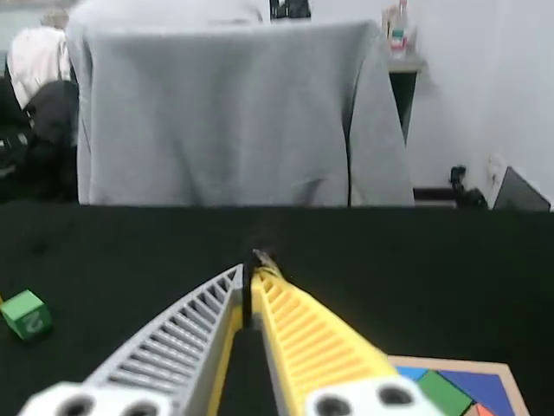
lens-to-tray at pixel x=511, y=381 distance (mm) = 311
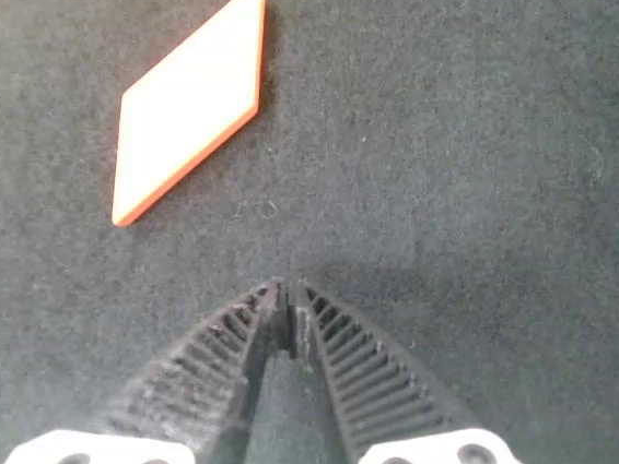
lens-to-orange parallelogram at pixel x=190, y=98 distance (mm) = 133
